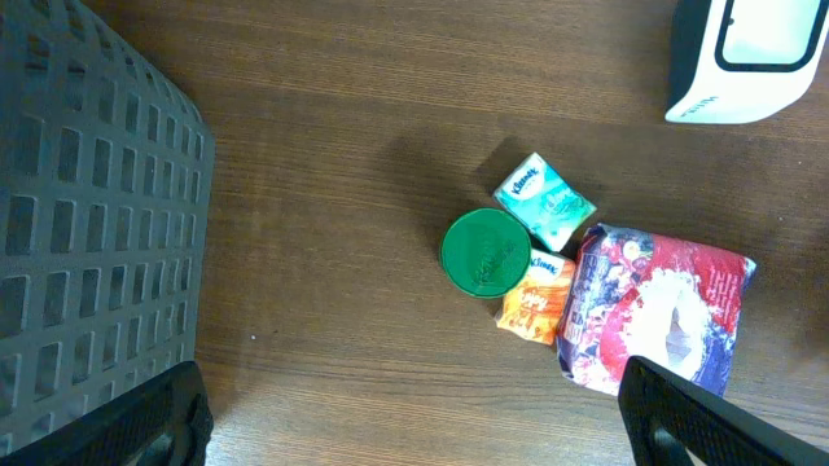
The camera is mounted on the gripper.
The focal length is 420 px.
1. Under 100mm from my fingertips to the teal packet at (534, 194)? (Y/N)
N
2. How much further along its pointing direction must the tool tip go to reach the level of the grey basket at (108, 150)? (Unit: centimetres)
17cm
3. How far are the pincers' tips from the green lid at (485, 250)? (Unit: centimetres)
22cm
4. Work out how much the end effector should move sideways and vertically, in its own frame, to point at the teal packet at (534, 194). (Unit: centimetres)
right by 10cm, then down by 6cm
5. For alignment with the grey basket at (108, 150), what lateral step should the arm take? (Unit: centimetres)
left by 18cm
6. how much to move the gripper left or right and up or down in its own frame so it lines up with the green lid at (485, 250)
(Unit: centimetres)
right by 5cm, then down by 8cm
